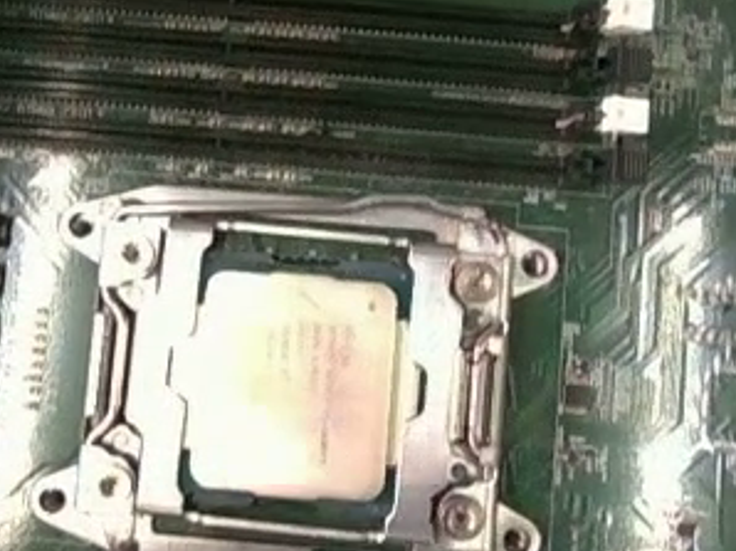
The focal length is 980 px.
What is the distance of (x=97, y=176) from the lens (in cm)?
20.1

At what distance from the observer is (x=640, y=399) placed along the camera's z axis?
206mm

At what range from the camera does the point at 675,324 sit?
0.208 meters

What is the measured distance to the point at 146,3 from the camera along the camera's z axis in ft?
0.658

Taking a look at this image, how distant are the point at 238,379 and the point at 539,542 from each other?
69 millimetres

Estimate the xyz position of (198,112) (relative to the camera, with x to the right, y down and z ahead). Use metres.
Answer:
(-0.035, -0.034, 0.202)

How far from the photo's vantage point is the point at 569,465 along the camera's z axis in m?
0.205

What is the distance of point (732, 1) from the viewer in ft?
0.695

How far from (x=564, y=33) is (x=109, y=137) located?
9.7 cm

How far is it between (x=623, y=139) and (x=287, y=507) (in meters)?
0.098

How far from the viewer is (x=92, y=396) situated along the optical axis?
194 mm

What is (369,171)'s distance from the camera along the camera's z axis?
0.204 metres

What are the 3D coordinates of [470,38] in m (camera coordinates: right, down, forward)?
(0.021, -0.050, 0.206)

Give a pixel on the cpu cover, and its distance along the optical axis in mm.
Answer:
(470, 399), 198 mm

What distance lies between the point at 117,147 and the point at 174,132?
0.012m
